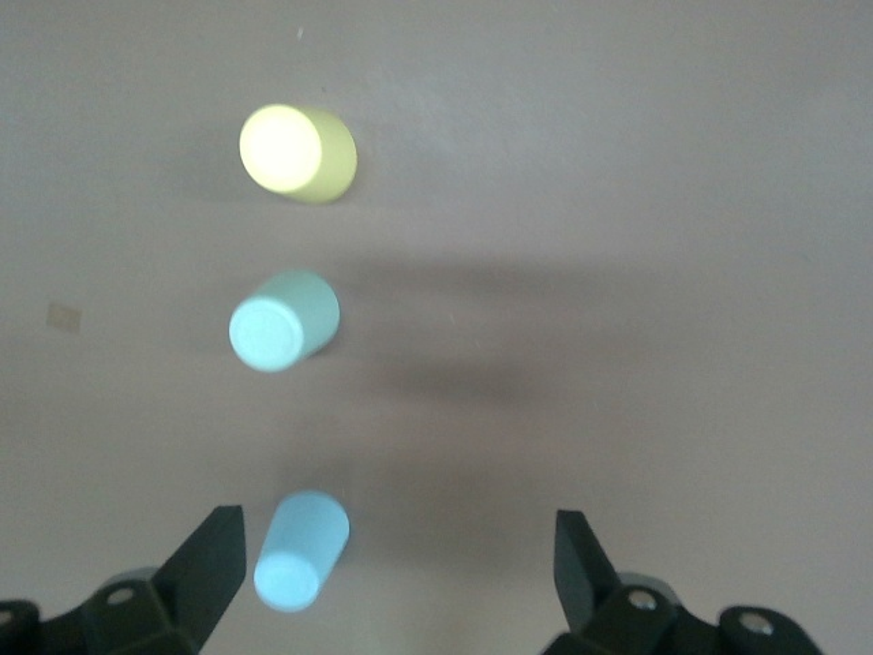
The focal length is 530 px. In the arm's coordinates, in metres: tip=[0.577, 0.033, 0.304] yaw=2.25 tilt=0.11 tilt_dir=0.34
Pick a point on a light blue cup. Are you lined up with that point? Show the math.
Light blue cup: pixel (302, 550)
Where the gripper would land: (437, 320)
Gap right in the image: about -0.117 m
Gap up in the image: about -0.191 m
Image right, in the arm's axes = (cos(yaw), sin(yaw)) = (cos(2.25), sin(2.25)) = (-0.628, 0.778)
Image up, in the arm's axes = (-sin(yaw), cos(yaw)) = (-0.778, -0.628)
Move = gap right * image right + gap up * image up = -0.117 * (-0.628, 0.778) + (-0.191) * (-0.778, -0.628) = (0.222, 0.029) m
Goal = tip + move = (0.577, 0.033) + (0.222, 0.029) = (0.799, 0.062) m
Length of the move = sqrt(0.222^2 + 0.029^2) = 0.224 m
Lined up (within 0.02 m)? 0.224 >= 0.02, so no
